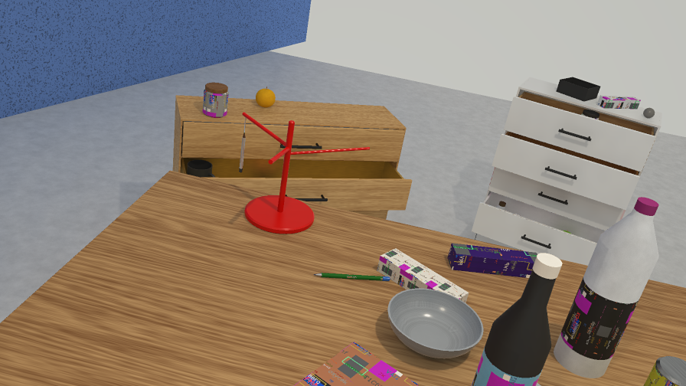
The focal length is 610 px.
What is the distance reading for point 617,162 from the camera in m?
2.396

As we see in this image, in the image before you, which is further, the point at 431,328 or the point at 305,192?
the point at 305,192

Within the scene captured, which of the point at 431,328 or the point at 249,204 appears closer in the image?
the point at 431,328

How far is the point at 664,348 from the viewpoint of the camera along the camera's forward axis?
1120 mm

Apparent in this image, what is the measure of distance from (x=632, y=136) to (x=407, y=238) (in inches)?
56.64

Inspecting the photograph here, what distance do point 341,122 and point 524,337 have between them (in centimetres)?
155.3

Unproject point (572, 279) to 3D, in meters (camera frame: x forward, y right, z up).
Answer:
(1.284, 0.484, -0.183)

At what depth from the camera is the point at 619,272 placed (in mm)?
922

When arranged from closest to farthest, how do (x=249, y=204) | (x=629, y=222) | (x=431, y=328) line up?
(x=629, y=222) < (x=431, y=328) < (x=249, y=204)

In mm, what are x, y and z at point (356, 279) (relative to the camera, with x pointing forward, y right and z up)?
(1153, 25, -163)

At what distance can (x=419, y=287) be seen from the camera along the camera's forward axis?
112.8 centimetres

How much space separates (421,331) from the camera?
3.419ft

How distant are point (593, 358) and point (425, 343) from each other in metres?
0.273

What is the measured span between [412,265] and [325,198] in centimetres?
96.2

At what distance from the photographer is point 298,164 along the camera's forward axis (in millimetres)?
2306

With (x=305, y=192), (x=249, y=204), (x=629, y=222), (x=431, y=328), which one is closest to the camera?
(x=629, y=222)

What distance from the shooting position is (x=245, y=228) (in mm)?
1255

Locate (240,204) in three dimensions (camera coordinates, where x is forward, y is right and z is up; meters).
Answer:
(1.341, -0.225, -0.026)

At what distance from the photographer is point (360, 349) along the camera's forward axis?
0.951m

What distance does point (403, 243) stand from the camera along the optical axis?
4.278 feet

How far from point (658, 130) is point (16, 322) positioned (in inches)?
92.53

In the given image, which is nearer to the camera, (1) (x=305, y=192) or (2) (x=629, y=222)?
(2) (x=629, y=222)

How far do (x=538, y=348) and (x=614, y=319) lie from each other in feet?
0.929
